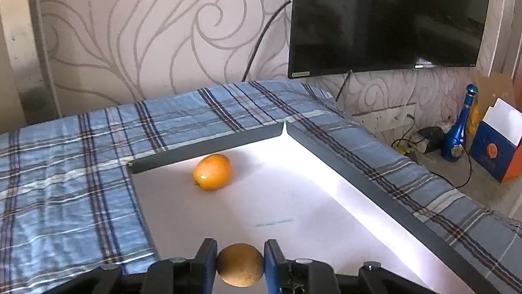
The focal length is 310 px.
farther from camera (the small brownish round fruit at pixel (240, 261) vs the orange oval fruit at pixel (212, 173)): orange oval fruit
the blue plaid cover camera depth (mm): 261
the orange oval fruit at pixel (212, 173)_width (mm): 36
